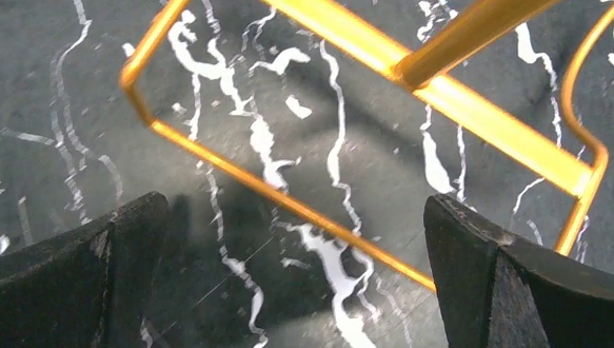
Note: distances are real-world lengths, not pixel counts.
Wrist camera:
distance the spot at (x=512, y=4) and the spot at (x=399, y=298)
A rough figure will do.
13 cm

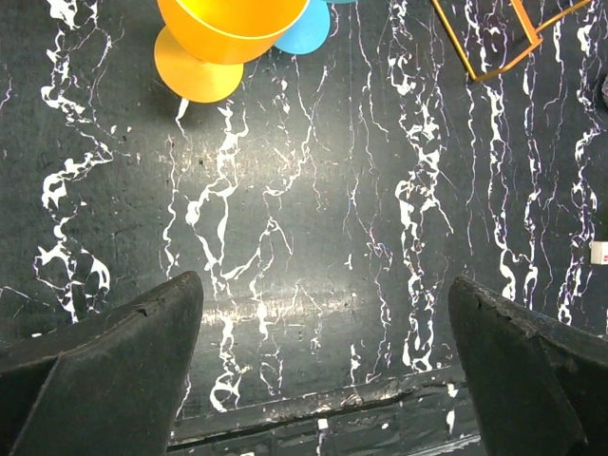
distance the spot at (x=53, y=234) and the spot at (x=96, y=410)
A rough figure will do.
30 cm

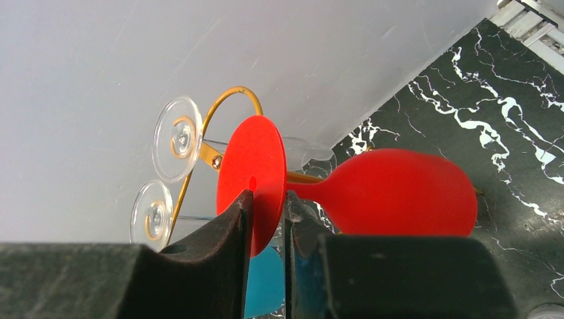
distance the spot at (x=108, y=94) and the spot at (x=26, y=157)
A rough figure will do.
14 cm

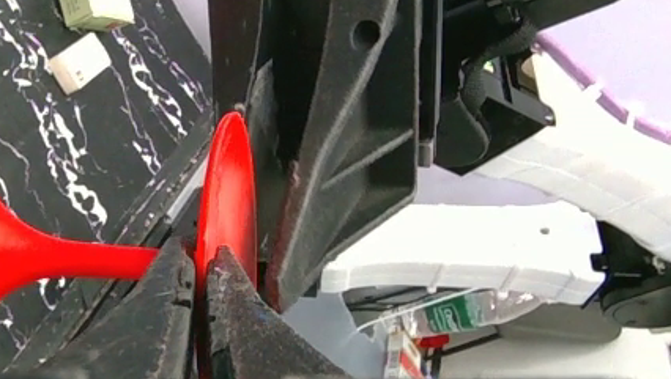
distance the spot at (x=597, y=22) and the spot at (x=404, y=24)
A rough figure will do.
53 cm

